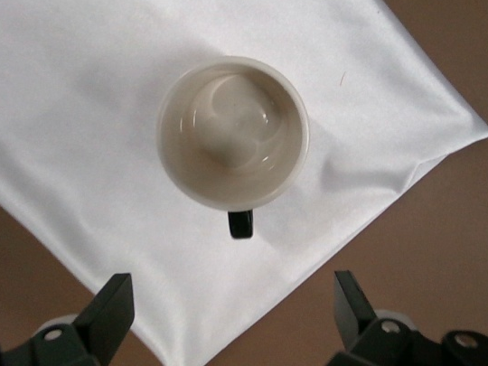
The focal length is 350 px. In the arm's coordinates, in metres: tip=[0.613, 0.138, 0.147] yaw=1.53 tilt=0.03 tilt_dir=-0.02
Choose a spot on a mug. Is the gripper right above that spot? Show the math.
Mug: at (233, 126)
Spot straight below the gripper: (240, 213)
Error right in the image ≈ -0.006 m
Error up in the image ≈ 0.061 m
Image right, in the arm's axes = (cos(yaw), sin(yaw)) = (cos(1.53), sin(1.53)) = (0.041, 0.999)
Image up, in the arm's axes = (-sin(yaw), cos(yaw)) = (-0.999, 0.041)
Move = error right · image right + error up · image up = -0.006 · (0.041, 0.999) + 0.061 · (-0.999, 0.041) = (-0.061, -0.003) m
Goal = tip + move = (0.613, 0.138) + (-0.061, -0.003) = (0.552, 0.135) m
Distance to move = √((-0.061)² + (-0.003)²) = 0.061 m
Lined up (within 0.02 m)? 0.061 ≥ 0.02, so no
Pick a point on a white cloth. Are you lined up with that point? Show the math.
White cloth: at (85, 22)
Spot straight below the gripper: (240, 213)
Error right in the image ≈ -0.124 m
Error up in the image ≈ 0.145 m
Image right, in the arm's axes = (cos(yaw), sin(yaw)) = (cos(1.53), sin(1.53)) = (0.041, 0.999)
Image up, in the arm's axes = (-sin(yaw), cos(yaw)) = (-0.999, 0.041)
Move = error right · image right + error up · image up = -0.124 · (0.041, 0.999) + 0.145 · (-0.999, 0.041) = (-0.150, -0.118) m
Goal = tip + move = (0.613, 0.138) + (-0.150, -0.118) = (0.463, 0.020) m
Distance to move = √((-0.150)² + (-0.118)²) = 0.191 m
Lined up (within 0.02 m)? 0.191 ≥ 0.02, so no
